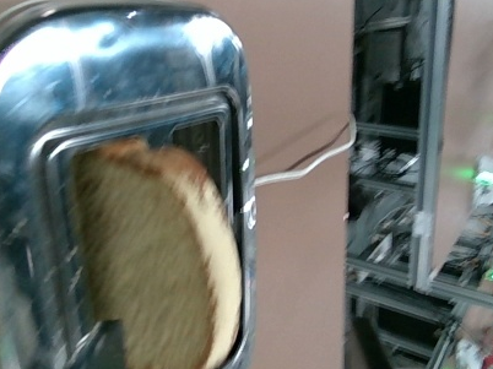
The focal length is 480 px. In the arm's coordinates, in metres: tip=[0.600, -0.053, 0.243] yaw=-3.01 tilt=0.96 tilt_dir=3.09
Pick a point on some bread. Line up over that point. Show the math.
Bread: at (156, 270)
Where the gripper would land: (128, 285)
Error right in the picture: about 0.006 m
Error up in the picture: about 0.008 m
Picture right, in the arm's axes = (cos(yaw), sin(yaw)) = (cos(-3.01), sin(-3.01)) = (-0.991, -0.131)
Picture up, in the arm's axes = (-sin(yaw), cos(yaw)) = (0.131, -0.991)
Move = error right * picture right + error up * picture up = 0.006 * (-0.991, -0.131) + 0.008 * (0.131, -0.991) = (-0.005, -0.009) m
New position = tip + move = (0.600, -0.053) + (-0.005, -0.009) = (0.595, -0.062) m
Distance to move = sqrt((-0.005)^2 + (-0.009)^2) = 0.010 m
Lined up to begin with (within 0.02 m)? 0.010 < 0.02, so yes
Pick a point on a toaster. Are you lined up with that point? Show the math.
Toaster: at (107, 61)
Where the gripper would land: (128, 285)
Error right in the picture: about 0.006 m, ignoring height (the point only appears left of the landing spot because of the viewpoint)
Error up in the picture: about 0.090 m
Picture right, in the arm's axes = (cos(yaw), sin(yaw)) = (cos(-3.01), sin(-3.01)) = (-0.991, -0.131)
Picture up, in the arm's axes = (-sin(yaw), cos(yaw)) = (0.131, -0.991)
Move = error right * picture right + error up * picture up = 0.006 * (-0.991, -0.131) + 0.090 * (0.131, -0.991) = (0.006, -0.090) m
New position = tip + move = (0.600, -0.053) + (0.006, -0.090) = (0.606, -0.143) m
Distance to move = sqrt(0.006^2 + (-0.090)^2) = 0.090 m
Lined up (within 0.02 m)? 0.090 >= 0.02, so no
